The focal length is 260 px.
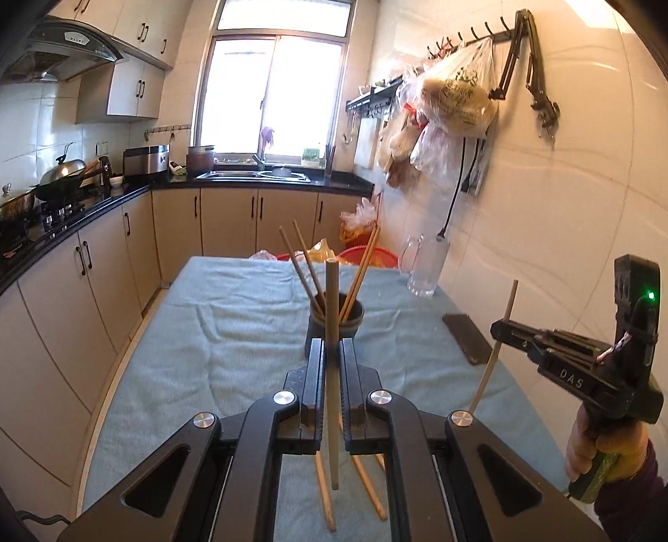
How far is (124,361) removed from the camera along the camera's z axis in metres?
0.98

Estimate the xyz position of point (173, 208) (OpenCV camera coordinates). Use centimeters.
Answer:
(-100.7, -39.9, 138.1)

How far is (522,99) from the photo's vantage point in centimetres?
45.0

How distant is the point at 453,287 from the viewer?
812 mm

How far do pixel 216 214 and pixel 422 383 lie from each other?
148.8 centimetres

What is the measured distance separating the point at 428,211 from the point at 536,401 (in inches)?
31.01

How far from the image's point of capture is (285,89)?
5.565ft

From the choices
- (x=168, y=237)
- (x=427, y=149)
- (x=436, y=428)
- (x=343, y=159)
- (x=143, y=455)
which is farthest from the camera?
(x=343, y=159)

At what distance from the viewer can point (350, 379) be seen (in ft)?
0.29

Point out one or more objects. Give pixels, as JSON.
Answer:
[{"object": "wooden chopstick", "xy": [332, 302]}]

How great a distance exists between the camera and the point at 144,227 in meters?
1.27

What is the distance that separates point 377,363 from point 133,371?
40.6 centimetres

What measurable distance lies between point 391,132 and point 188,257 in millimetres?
1461

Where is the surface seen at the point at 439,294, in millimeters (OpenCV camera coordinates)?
(295, 64, 682)

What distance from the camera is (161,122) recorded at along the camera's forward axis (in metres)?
1.49

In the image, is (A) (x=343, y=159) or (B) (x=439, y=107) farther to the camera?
(A) (x=343, y=159)

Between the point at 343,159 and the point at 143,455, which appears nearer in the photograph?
the point at 143,455

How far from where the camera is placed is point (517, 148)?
1.682 ft
